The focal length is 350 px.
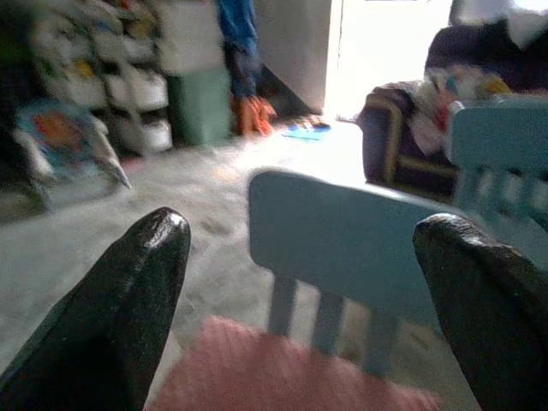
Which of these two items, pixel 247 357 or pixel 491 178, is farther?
pixel 491 178

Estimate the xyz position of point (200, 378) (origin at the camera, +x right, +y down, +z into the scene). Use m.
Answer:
(-0.121, 0.289, 0.574)

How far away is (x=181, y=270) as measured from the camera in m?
0.098

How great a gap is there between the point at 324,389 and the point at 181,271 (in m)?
0.536

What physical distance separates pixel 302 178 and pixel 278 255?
15.6cm

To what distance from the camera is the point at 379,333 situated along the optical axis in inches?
23.04

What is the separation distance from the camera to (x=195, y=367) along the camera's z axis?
594 millimetres

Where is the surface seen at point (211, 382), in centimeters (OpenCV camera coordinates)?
(-10.3, 29.0, 56.6)

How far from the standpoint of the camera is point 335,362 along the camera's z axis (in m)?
0.597

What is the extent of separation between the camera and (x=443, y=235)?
8.8cm

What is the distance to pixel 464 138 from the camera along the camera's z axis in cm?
108.6

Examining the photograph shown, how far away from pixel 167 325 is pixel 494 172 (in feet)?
4.214

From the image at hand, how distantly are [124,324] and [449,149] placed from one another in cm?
122.3

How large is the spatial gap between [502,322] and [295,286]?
611 millimetres

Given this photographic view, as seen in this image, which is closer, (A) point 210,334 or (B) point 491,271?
(B) point 491,271

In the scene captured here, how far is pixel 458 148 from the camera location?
3.615ft

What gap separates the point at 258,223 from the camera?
2.102 feet

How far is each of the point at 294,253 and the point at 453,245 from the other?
54.4 centimetres

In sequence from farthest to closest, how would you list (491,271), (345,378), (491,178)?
(491,178), (345,378), (491,271)

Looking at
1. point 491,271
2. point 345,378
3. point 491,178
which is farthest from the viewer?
point 491,178

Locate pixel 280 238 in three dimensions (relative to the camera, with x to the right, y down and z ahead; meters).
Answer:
(0.010, 0.064, 0.627)

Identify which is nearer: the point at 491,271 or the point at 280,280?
the point at 491,271

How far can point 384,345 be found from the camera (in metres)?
0.583
